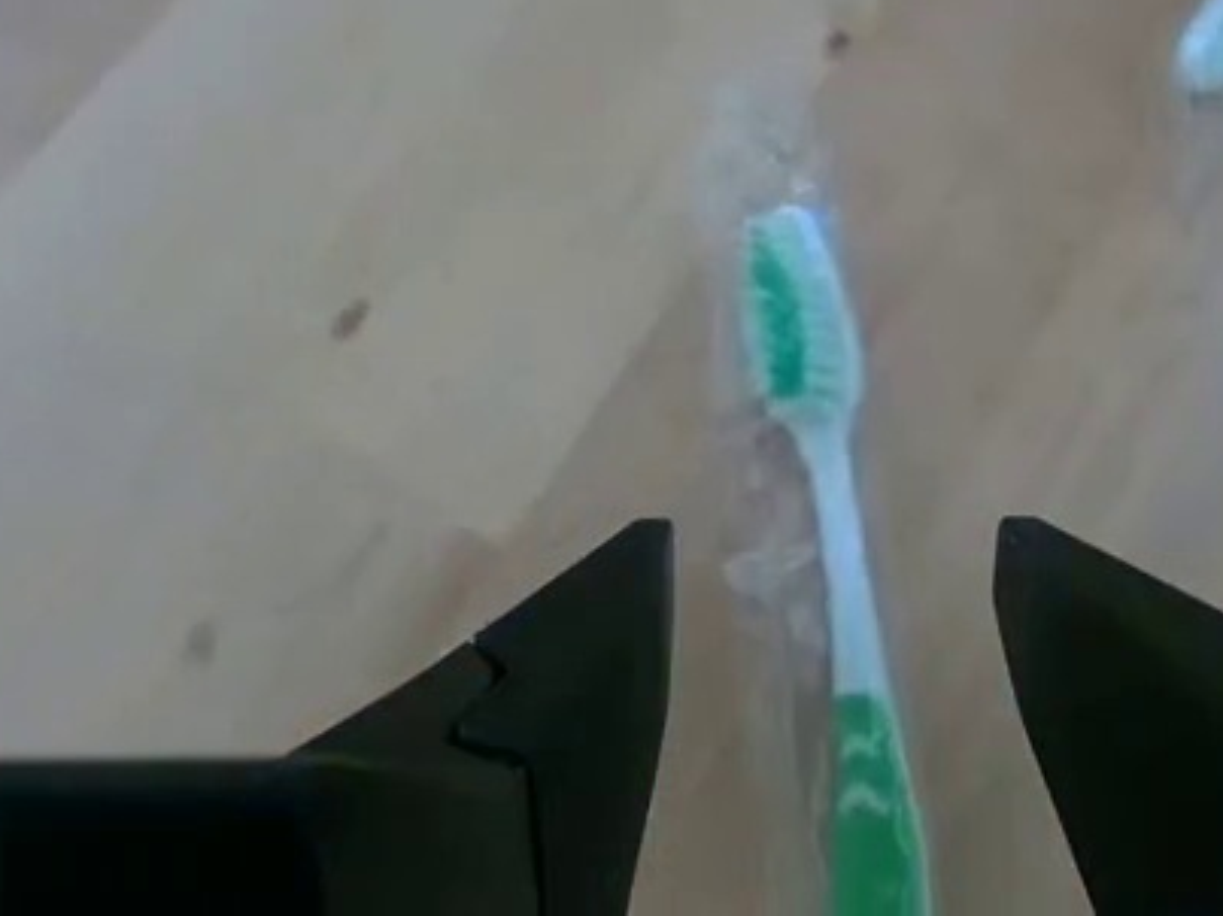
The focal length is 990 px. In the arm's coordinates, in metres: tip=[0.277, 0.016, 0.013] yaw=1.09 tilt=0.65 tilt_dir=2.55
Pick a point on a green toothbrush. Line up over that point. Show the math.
Green toothbrush: at (848, 568)
Going straight down, the gripper lands at: (800, 573)
Gap right in the image ≈ 0.006 m
Gap up in the image ≈ 0.001 m
Image right, in the arm's axes = (cos(yaw), sin(yaw)) = (cos(1.09), sin(1.09)) = (0.462, 0.887)
Image up, in the arm's axes = (-sin(yaw), cos(yaw)) = (-0.887, 0.462)
Move = gap right · image right + gap up · image up = 0.006 · (0.462, 0.887) + 0.001 · (-0.887, 0.462) = (0.002, 0.006) m
Goal = tip + move = (0.277, 0.016) + (0.002, 0.006) = (0.279, 0.022) m
Distance to move = √(0.002² + 0.006²) = 0.006 m
Lined up already (within 0.02 m)? 0.006 < 0.02, so yes
